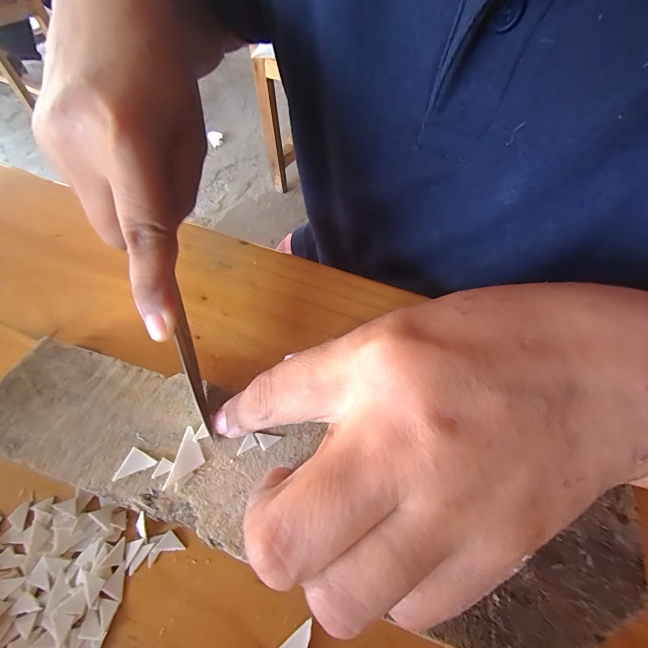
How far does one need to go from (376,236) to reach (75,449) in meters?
0.209

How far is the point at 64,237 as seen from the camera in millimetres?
221

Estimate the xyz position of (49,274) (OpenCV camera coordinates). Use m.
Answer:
(-0.170, -0.030, 0.201)

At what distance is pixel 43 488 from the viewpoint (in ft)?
0.448

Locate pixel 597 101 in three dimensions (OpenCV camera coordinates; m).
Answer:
(0.101, -0.082, 0.120)

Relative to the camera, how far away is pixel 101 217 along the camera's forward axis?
0.486 feet

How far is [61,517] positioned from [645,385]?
0.654 ft

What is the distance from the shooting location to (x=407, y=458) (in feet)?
0.247

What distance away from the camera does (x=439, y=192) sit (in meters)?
0.184

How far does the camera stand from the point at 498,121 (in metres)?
0.151

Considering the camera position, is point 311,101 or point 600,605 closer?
point 600,605

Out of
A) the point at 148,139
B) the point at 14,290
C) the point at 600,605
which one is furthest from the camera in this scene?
the point at 14,290

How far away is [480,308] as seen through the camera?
9.2 cm

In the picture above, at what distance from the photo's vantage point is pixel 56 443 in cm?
13.3

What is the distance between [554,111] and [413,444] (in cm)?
14.7

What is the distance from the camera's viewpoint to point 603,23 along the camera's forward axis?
112 mm

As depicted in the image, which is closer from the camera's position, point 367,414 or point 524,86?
point 367,414

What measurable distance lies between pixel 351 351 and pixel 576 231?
0.442ft

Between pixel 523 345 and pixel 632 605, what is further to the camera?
pixel 632 605

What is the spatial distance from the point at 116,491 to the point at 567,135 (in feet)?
0.739

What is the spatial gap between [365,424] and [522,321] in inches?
2.00

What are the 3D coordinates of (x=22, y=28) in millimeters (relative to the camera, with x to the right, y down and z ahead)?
(-1597, -1567, 1725)

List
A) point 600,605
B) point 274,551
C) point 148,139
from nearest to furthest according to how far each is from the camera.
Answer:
point 274,551, point 600,605, point 148,139
